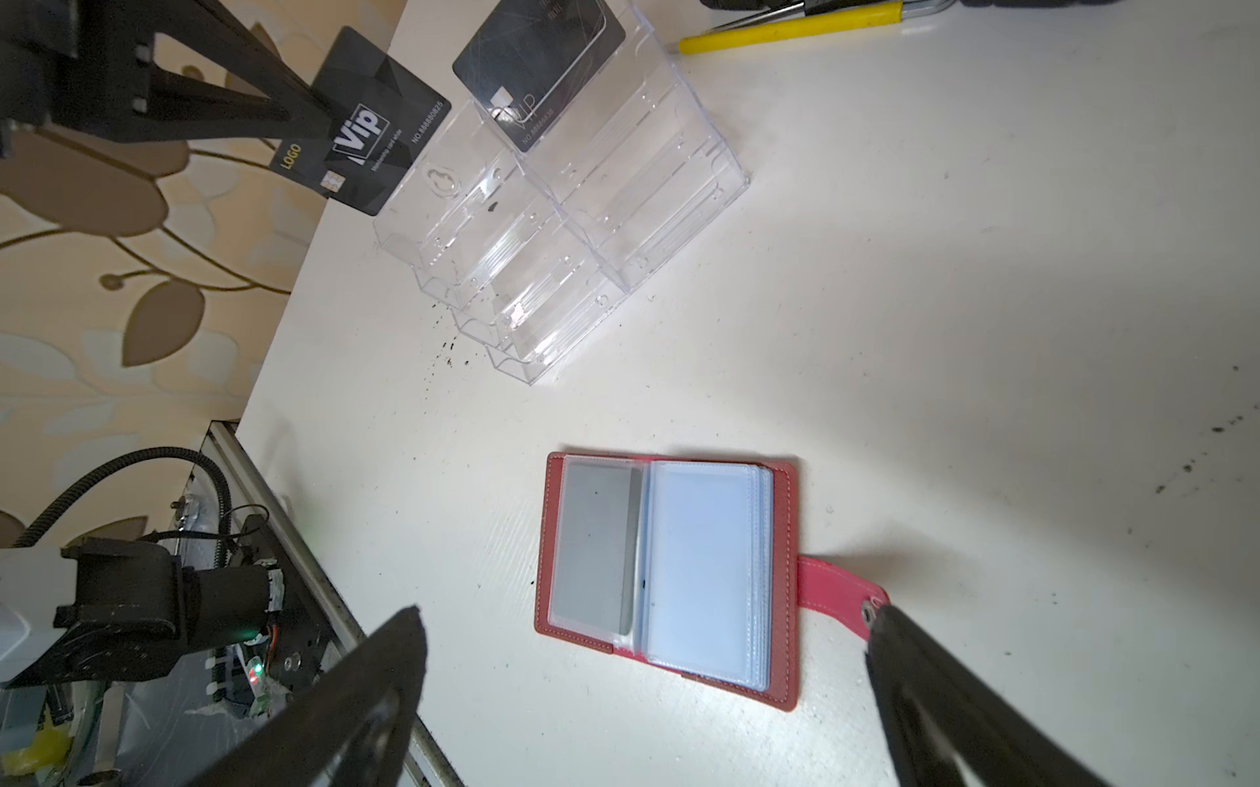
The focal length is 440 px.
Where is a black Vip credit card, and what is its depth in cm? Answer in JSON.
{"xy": [387, 110], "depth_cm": 22.8}
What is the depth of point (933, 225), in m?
0.21
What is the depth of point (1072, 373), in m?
0.18
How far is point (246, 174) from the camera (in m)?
0.57
